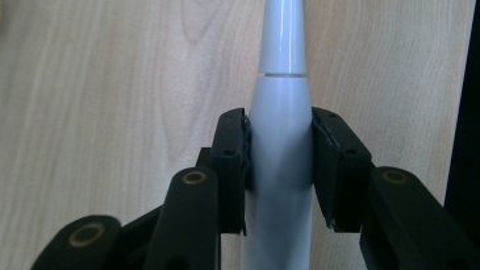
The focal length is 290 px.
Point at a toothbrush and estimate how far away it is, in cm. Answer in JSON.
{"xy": [276, 241], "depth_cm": 9.1}
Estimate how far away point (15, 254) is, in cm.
13.3
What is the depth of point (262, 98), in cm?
9.3
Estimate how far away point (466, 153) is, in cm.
13.6
